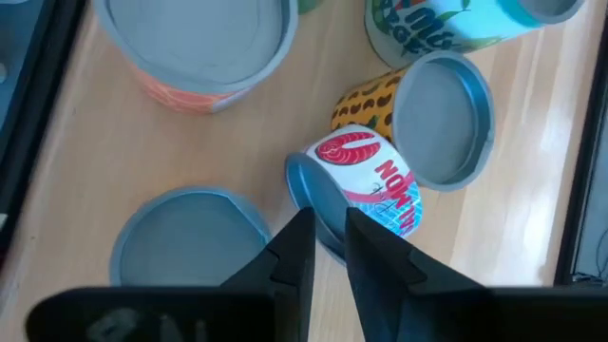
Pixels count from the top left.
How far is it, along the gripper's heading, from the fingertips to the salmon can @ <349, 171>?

1.9 cm

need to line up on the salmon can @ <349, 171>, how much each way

right 0.7 cm, then up 1.2 cm

